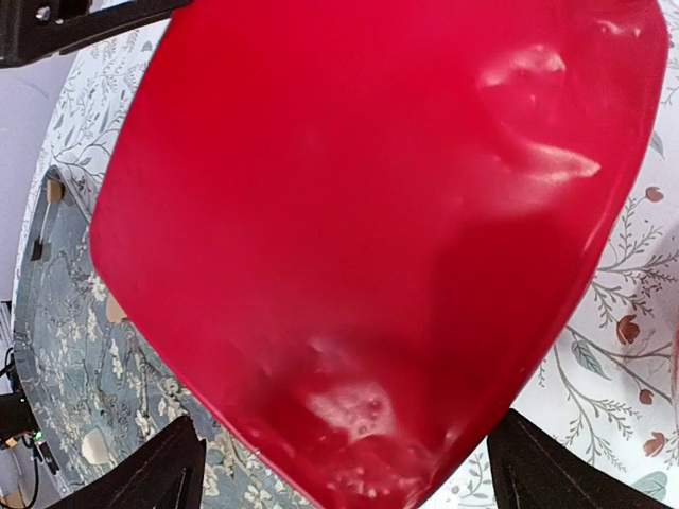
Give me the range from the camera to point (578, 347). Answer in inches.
4.6
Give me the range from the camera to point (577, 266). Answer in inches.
2.7
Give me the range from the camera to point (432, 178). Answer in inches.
3.3
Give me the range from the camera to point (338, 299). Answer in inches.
3.6
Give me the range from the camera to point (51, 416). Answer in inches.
12.4
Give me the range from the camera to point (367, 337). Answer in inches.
3.5
